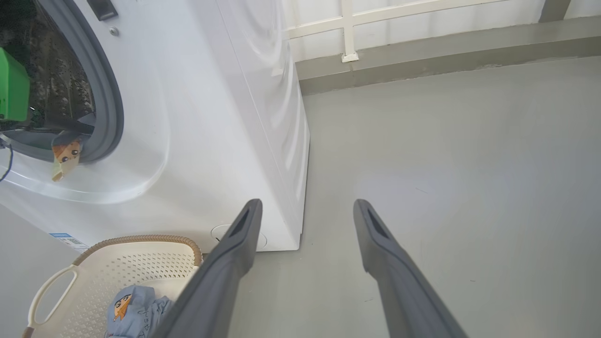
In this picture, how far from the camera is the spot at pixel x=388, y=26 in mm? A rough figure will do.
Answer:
915 millimeters.
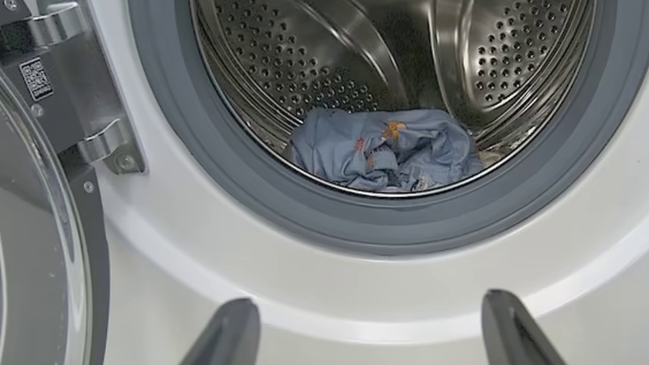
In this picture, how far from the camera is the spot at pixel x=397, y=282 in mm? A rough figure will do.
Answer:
433 millimeters.
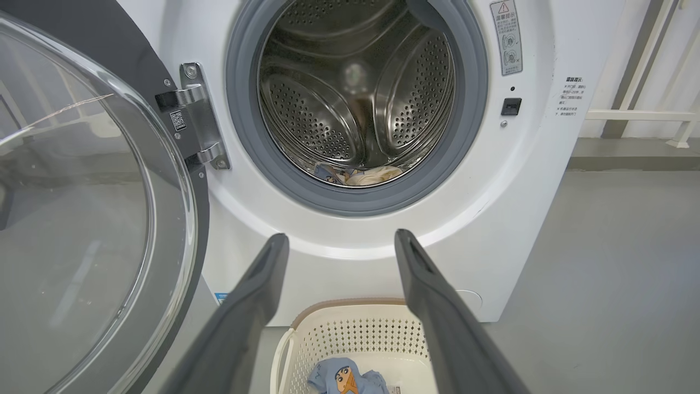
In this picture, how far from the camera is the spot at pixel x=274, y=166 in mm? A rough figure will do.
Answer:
376 millimeters.
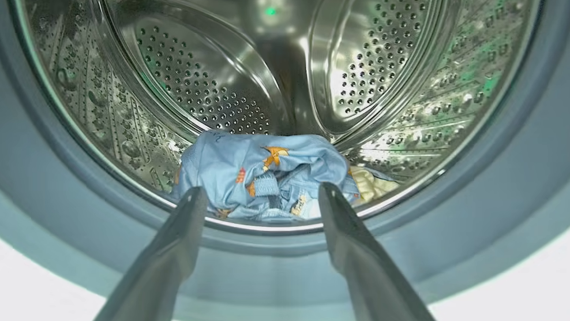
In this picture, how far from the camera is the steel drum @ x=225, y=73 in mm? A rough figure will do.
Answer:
436 millimeters.
